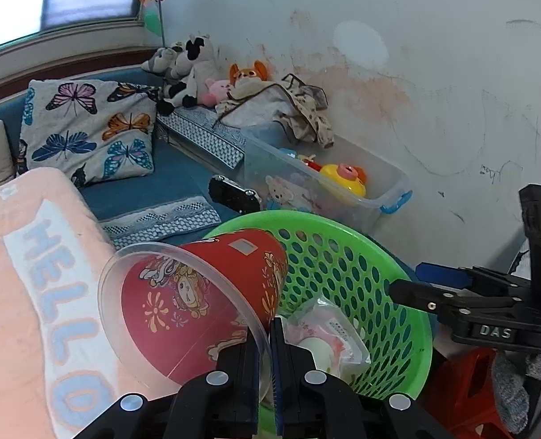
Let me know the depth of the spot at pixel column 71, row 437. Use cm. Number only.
11.1
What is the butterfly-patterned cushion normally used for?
It is used to lean or rest on comfortably.
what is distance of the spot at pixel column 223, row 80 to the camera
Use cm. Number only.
105.3
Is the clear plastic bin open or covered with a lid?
Open, with no lid
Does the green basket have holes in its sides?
Yes, its sides are full of small holes.
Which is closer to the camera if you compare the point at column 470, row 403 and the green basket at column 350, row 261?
green basket
